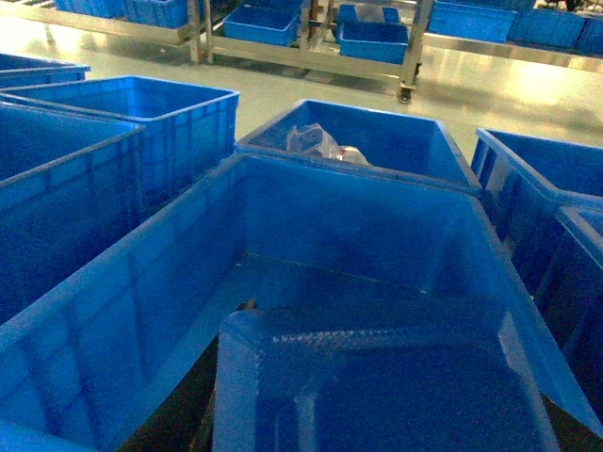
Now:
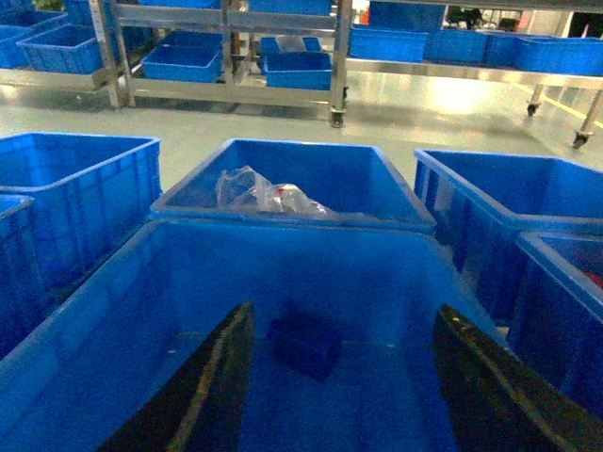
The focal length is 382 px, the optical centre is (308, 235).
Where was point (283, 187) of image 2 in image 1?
[345, 149]
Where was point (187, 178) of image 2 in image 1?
[264, 126]
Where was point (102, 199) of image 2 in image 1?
[189, 137]
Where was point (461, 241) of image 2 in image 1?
[506, 215]
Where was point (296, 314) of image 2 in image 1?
[344, 251]
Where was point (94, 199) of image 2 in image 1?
[184, 136]
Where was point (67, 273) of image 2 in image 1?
[158, 195]
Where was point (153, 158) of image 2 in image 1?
[231, 109]
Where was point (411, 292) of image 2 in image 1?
[448, 244]
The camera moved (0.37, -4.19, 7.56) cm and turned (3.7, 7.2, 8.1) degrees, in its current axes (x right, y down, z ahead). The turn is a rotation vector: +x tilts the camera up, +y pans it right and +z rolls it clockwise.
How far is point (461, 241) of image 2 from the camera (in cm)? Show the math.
Match in image 1: (506, 215)
Lens distortion: small
Without the rotation = (506, 215) rotated by (-3.7, -7.2, -8.1) degrees = (445, 217)
Shift in y = 217 - 241 = -24 px
Pixels from centre = 217 - 235 = -18 px
Depth = (focal length · move down - pixels from centre · move ahead) / shift = (382 · (-4.19) - (-18) · 7.56) / (-24) = (-1600.58 - (-136.08)) / (-24) = -1464.5 / (-24) = 61.0 cm
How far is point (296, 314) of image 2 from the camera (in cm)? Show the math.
Match in image 1: (344, 251)
Lens distortion: small
Without the rotation = (344, 251) rotated by (-3.7, -7.2, -8.1) degrees = (300, 274)
Shift in y = 274 - 314 = -40 px
Pixels from centre = 274 - 235 = 39 px
Depth = (focal length · move down - pixels from centre · move ahead) / shift = (382 · (-4.19) - 39 · 7.56) / (-40) = (-1600.58 - 294.84) / (-40) = -1895.42 / (-40) = 47.4 cm
